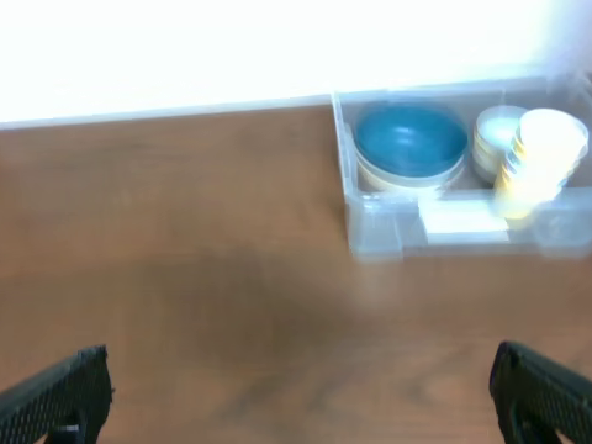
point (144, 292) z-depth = 55 centimeters
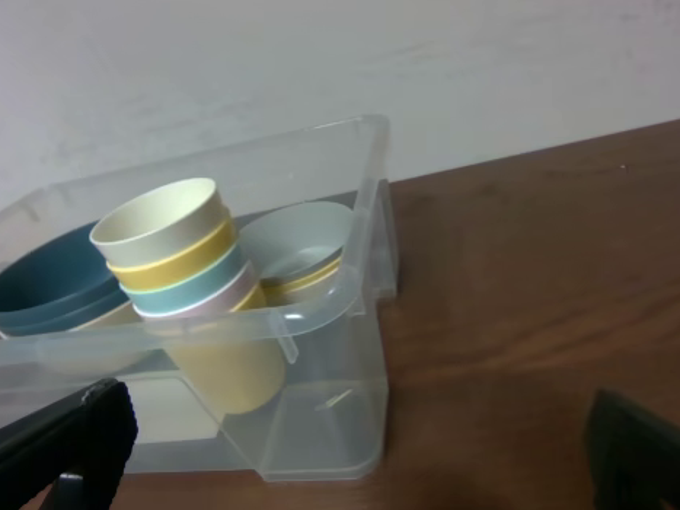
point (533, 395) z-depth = 28 centimeters
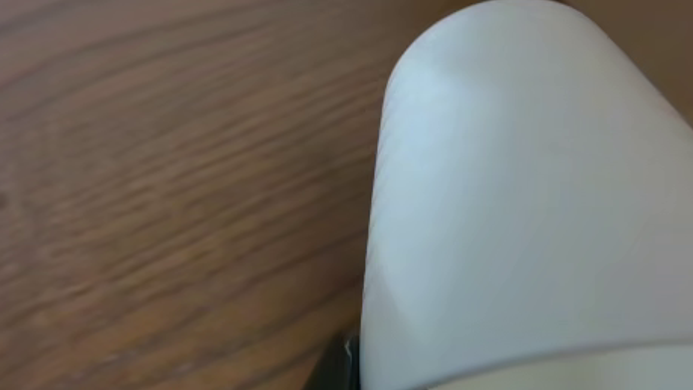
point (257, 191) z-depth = 15 centimeters
